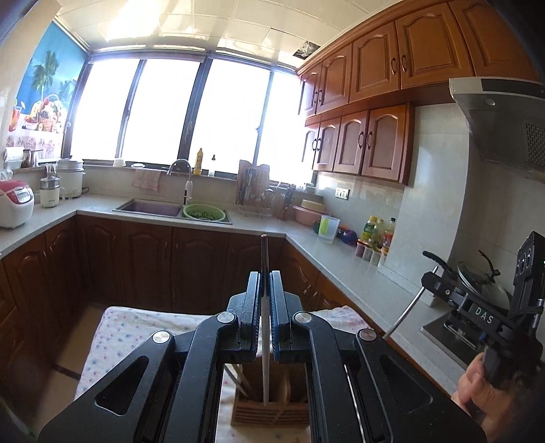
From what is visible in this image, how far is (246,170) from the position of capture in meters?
1.57

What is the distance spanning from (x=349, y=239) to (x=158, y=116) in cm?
190.2

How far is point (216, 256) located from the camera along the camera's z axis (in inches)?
50.52

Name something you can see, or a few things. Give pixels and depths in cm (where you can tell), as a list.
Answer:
- chopstick (265, 327)
- wooden holder (268, 409)
- cloth-covered table (136, 327): 40.7 cm

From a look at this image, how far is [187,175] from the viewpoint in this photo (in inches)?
62.72

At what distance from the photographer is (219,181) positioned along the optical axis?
168.7cm

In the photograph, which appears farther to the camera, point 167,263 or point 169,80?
point 169,80

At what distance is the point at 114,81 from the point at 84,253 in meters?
1.62

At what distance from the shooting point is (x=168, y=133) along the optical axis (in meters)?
1.65

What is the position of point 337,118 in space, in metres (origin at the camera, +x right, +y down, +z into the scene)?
(0.538, -0.755, 1.313)

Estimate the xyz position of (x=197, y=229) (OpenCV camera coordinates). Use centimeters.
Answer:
(-38.4, 3.2, 120.8)

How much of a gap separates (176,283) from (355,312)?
108.2 centimetres

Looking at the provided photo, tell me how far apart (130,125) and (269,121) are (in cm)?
134.3

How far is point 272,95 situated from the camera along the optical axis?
5.886 ft

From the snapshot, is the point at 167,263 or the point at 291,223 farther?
the point at 291,223

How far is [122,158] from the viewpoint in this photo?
1577 mm

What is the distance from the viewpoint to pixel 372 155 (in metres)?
1.01

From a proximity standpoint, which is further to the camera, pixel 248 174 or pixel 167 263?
pixel 248 174
